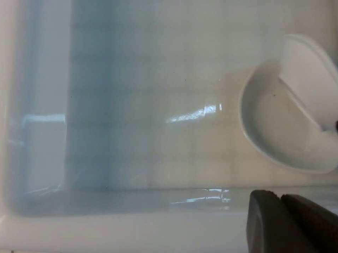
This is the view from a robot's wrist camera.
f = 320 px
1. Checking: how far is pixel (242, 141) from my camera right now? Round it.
I'd say 38cm.
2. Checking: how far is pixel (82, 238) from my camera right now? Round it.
I'd say 20cm.
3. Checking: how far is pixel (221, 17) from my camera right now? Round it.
I'd say 40cm.
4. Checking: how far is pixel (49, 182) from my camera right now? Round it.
I'd say 34cm.
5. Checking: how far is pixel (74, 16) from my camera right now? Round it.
I'd say 38cm.
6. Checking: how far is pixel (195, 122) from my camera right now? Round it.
I'd say 38cm.
